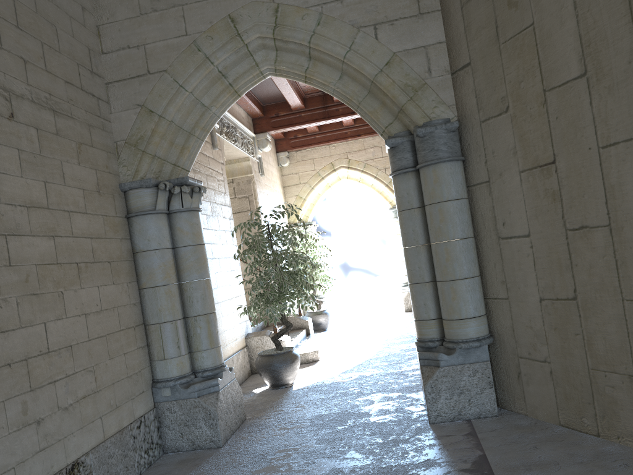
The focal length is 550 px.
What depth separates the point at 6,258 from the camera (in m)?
2.35

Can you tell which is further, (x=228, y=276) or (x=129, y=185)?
(x=228, y=276)

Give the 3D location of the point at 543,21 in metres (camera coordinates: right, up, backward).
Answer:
(1.08, 1.15, -2.60)

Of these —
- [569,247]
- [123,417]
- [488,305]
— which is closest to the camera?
[569,247]

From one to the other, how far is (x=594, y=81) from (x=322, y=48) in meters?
1.57

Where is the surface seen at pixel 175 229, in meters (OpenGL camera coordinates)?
(-0.93, 0.22, -3.59)

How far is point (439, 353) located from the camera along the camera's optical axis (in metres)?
3.23

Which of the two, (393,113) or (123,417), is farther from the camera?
(393,113)

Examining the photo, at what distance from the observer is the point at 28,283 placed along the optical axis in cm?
247

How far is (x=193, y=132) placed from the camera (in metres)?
3.58

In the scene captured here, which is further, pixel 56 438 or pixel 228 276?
pixel 228 276

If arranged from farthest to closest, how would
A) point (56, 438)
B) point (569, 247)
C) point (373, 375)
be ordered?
point (373, 375) > point (569, 247) > point (56, 438)

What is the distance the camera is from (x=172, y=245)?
11.8 feet

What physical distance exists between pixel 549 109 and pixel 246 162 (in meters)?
4.98

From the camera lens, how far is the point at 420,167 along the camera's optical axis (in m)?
3.30

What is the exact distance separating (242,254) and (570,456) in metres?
3.31

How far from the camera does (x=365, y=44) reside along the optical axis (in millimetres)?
3266

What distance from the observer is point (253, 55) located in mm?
3511

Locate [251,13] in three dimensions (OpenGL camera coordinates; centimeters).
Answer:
(-40, 152, -335)

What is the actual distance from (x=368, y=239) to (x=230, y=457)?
8044mm

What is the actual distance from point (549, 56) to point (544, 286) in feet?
3.72

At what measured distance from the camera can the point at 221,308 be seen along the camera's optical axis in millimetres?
5083

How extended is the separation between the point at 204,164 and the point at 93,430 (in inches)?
120
